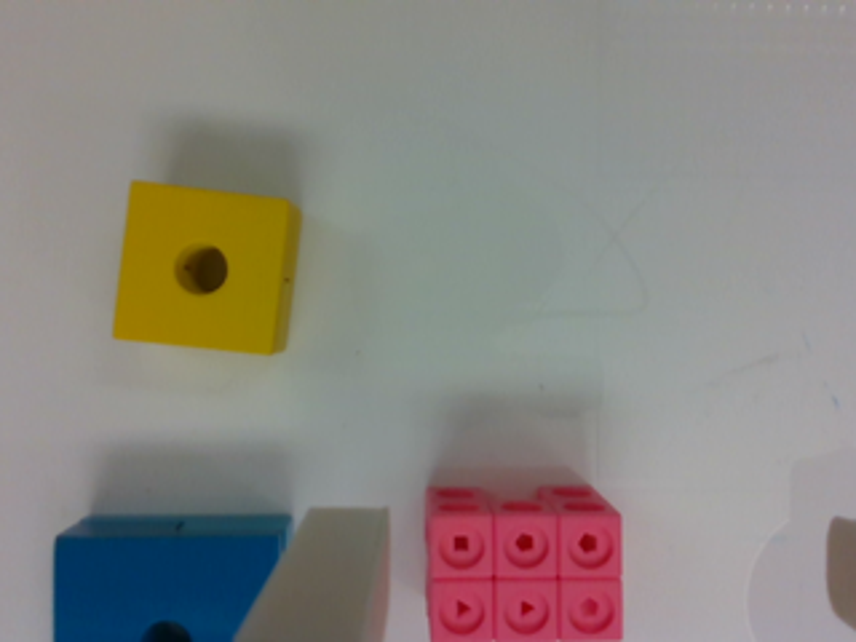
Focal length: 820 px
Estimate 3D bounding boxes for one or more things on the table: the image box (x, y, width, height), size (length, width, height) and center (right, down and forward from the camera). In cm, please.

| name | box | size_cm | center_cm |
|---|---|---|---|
| pink linking cube block | [538, 487, 85, 91] | [2.1, 2.0, 3.9] | [4.7, 6.5, 26.1] |
| pink linking cube block | [425, 487, 70, 93] | [2.1, 1.9, 4.0] | [0.9, 6.5, 26.0] |
| yellow cube block | [115, 182, 185, 171] | [5.1, 4.8, 2.8] | [-6.8, -1.6, 26.5] |

